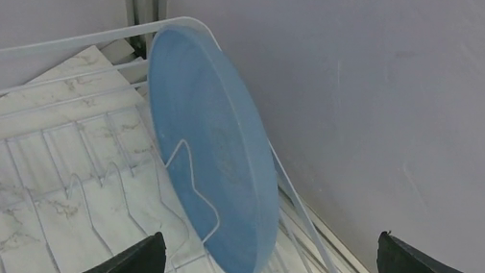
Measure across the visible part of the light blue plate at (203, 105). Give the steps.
Real span ≈ 18.0 cm
Edges: (159, 33), (269, 255)
Span in the image = √((269 - 159)² + (255 - 33)²) = 248 px
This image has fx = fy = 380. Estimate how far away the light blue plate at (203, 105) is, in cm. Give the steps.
Distance = focal length × real span / span in the image = 380 × 18.0 / 248 = 27.6 cm
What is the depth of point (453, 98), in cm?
22.5
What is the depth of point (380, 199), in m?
0.344
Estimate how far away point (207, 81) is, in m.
0.251
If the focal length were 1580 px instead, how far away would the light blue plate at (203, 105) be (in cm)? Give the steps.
Distance = focal length × real span / span in the image = 1580 × 18.0 / 248 = 114.7 cm
